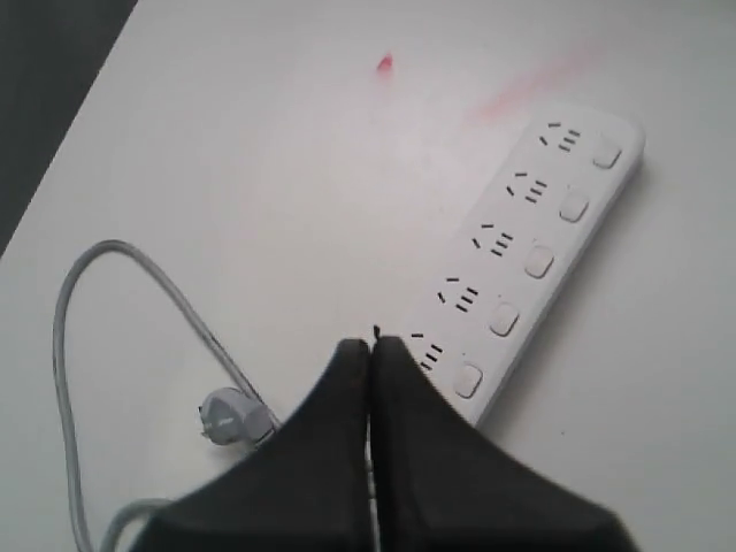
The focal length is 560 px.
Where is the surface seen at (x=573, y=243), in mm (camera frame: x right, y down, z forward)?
(123, -4, 339)

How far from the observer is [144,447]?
40.4 centimetres

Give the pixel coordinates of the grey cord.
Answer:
(168, 288)

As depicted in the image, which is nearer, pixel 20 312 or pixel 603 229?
pixel 603 229

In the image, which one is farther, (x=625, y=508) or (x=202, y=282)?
(x=202, y=282)

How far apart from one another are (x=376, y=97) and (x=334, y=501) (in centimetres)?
42.5

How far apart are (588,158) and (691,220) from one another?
7.5cm

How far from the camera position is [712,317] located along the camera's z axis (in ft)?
1.088

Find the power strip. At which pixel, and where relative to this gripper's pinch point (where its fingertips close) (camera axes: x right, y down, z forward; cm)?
[529,242], offset (9.8, -3.7, 22.5)

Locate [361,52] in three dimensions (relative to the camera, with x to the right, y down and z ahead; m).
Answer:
(-0.004, -0.167, 0.479)

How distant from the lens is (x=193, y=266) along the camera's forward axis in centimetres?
44.6

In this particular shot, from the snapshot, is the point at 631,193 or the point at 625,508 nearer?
the point at 625,508

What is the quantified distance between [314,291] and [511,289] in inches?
5.60

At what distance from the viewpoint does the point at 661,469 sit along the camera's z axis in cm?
31.2

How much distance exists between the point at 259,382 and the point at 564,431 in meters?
0.201

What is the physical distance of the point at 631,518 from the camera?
30.8 cm

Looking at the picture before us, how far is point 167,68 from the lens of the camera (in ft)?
1.774

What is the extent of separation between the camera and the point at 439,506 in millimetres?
59

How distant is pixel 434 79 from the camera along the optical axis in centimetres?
44.7
